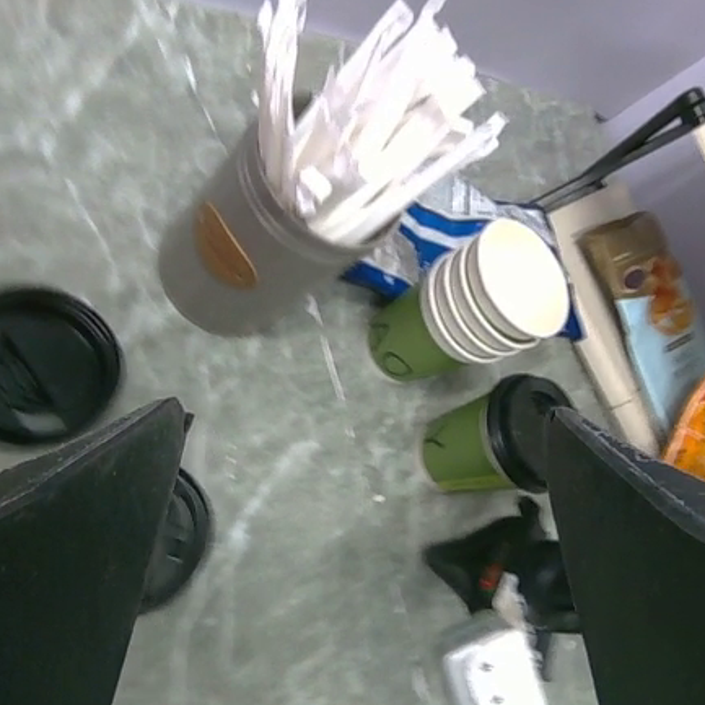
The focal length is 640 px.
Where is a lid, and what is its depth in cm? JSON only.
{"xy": [31, 355], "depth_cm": 36.7}
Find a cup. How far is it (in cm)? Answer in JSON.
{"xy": [487, 445], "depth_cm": 45.8}
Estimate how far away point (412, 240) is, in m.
0.59
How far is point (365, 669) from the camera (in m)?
0.45
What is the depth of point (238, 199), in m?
0.36
